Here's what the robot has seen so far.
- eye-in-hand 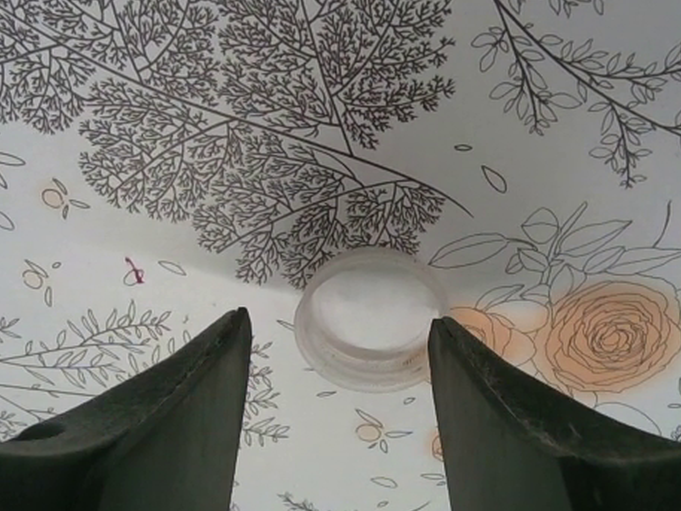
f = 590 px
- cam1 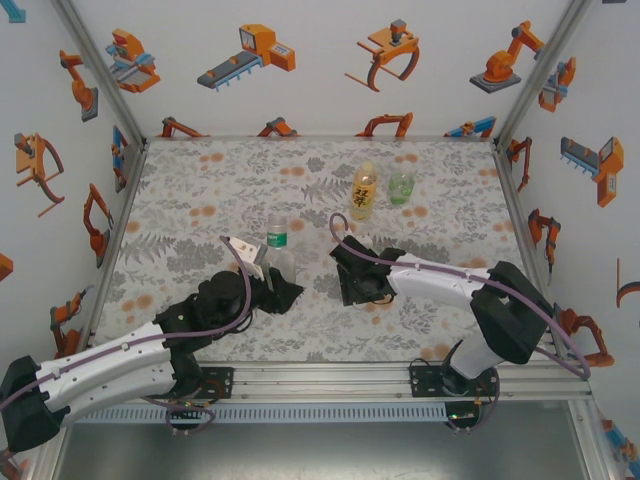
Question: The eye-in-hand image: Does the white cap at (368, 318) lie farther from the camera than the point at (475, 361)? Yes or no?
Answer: yes

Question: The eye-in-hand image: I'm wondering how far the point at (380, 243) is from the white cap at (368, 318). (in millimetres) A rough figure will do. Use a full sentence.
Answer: The distance from the white cap at (368, 318) to the point at (380, 243) is 24 mm.

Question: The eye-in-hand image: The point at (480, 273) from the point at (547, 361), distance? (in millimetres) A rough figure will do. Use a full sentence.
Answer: The actual distance between the point at (480, 273) and the point at (547, 361) is close to 36 mm.

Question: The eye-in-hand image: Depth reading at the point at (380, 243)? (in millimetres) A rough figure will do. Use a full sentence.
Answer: From the lens, the point at (380, 243) is about 152 mm away.

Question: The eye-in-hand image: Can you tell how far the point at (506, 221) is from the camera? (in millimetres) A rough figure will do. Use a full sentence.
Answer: The distance from the camera to the point at (506, 221) comes out to 146 mm.

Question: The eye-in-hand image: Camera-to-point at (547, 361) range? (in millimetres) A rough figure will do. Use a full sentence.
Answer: Looking through the camera, the point at (547, 361) is about 166 mm away.

